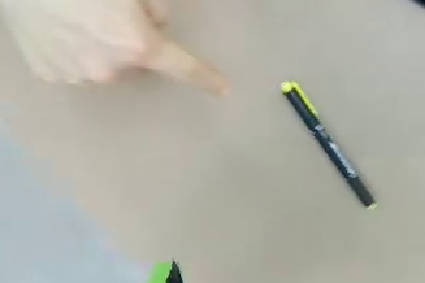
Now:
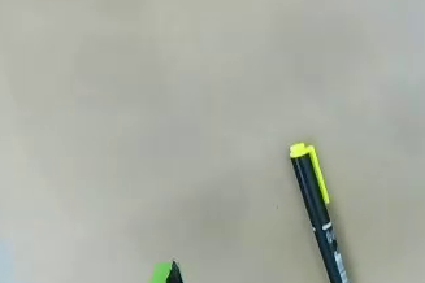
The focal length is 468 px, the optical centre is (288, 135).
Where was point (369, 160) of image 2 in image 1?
[332, 78]
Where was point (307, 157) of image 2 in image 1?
[294, 90]
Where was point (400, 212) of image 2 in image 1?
[363, 105]
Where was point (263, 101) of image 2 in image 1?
[256, 65]
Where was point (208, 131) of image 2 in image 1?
[229, 94]
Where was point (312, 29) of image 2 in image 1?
[271, 12]
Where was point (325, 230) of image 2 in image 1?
[319, 130]
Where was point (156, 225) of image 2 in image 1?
[213, 167]
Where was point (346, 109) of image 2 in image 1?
[307, 52]
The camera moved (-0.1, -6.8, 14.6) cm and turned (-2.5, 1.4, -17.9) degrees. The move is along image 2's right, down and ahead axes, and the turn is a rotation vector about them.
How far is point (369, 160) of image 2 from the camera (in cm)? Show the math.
Match in image 1: (332, 78)
Lens distortion: small
Without the rotation = (332, 78) rotated by (2.5, -1.4, 17.9) degrees = (339, 72)
Disparity in y = 72 - 160 = -88 px
Pixels from centre = 72 - 135 = -63 px
Depth = (focal length * move down - pixels from centre * move ahead) / disparity = (468 * (-6.8) - (-63) * 14.6) / (-88) = (-3182.4 - (-919.8)) / (-88) = -2262.6 / (-88) = 25.7 cm
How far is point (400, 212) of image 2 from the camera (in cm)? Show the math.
Match in image 1: (363, 105)
Lens distortion: small
Without the rotation = (363, 105) rotated by (2.5, -1.4, 17.9) degrees = (360, 108)
Disparity in y = 108 - 212 = -104 px
Pixels from centre = 108 - 135 = -27 px
Depth = (focal length * move down - pixels from centre * move ahead) / disparity = (468 * (-6.8) - (-27) * 14.6) / (-104) = (-3182.4 - (-394.2)) / (-104) = -2788.2 / (-104) = 26.8 cm
